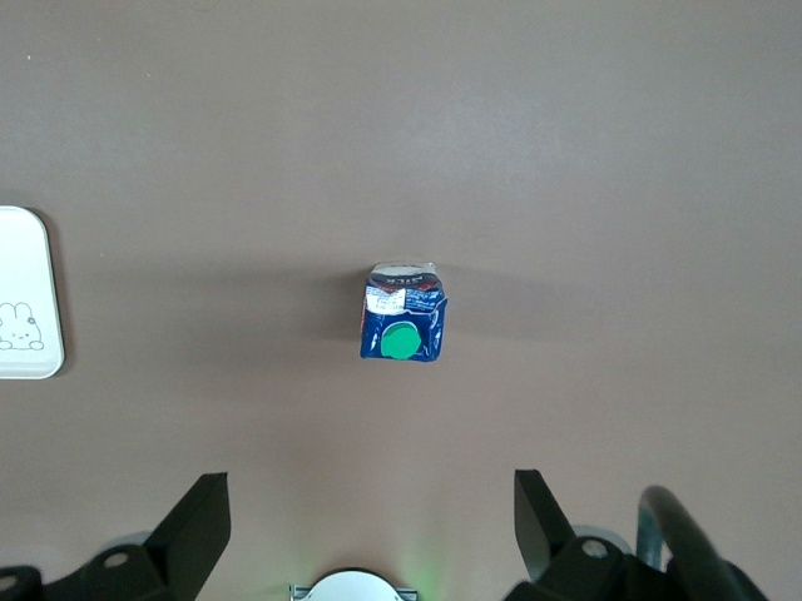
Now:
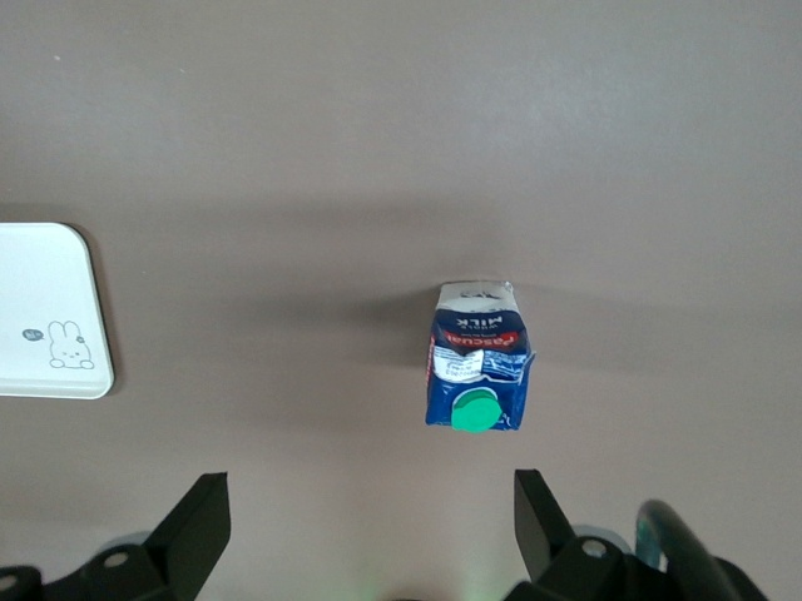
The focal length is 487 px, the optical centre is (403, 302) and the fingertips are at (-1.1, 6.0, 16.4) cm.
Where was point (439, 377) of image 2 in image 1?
[370, 311]
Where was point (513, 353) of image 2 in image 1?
[428, 291]
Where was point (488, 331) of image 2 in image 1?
[410, 285]
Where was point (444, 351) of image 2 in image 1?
[374, 290]
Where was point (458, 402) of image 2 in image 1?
[386, 332]
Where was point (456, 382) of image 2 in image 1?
[384, 314]
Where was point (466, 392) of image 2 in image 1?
[392, 325]
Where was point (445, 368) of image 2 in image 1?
[375, 303]
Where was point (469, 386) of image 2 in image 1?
[394, 318]
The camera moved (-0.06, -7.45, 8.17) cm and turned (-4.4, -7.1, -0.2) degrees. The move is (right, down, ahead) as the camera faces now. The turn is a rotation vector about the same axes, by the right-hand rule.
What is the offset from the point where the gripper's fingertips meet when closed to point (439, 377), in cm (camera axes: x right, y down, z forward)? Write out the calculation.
In image 1: (370, 311)
Lens distortion: small
Corrected for the turn = (370, 311) rotated by (4.4, 7.1, 0.2) degrees = (430, 274)
Disparity in y = 274 - 377 = -103 px
Pixels from centre = 274 - 302 = -28 px
Depth = (focal length * move down - pixels from centre * move ahead) / disparity = (487 * (-7.45) - (-28) * 8.17) / (-103) = (-3628.15 - (-228.76)) / (-103) = -3399.39 / (-103) = 33.0 cm
Right of the camera = (x - centre x) * depth / focal length = (439 - 403) * 33.0 / 487 = 2.4 cm
Down from the camera = (y - centre y) * depth / focal length = (377 - 302) * 33.0 / 487 = 5.1 cm
Offset = (right, down, depth) - fingertips = (2.4, 5.1, 33.0) - (-1.1, 6.0, 16.4) = (3.5, -0.9, 16.6) cm
Would closing now pinch that exact spot? no
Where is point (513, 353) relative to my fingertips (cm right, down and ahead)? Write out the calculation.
In image 1: (428, 291)
Lens distortion: small
Corrected for the turn = (428, 291) rotated by (4.4, 7.1, 0.2) degrees = (490, 253)
Disparity in y = 253 - 353 = -100 px
Pixels from centre = 253 - 302 = -49 px
Depth = (focal length * move down - pixels from centre * move ahead) / disparity = (487 * (-7.45) - (-49) * 8.17) / (-100) = (-3628.15 - (-400.33)) / (-100) = -3227.82 / (-100) = 32.3 cm
Right of the camera = (x - centre x) * depth / focal length = (513 - 403) * 32.3 / 487 = 7.3 cm
Down from the camera = (y - centre y) * depth / focal length = (353 - 302) * 32.3 / 487 = 3.4 cm
Offset = (right, down, depth) - fingertips = (7.3, 3.4, 32.3) - (-1.1, 6.0, 16.4) = (8.4, -2.6, 15.9) cm
Would closing now pinch that exact spot? no
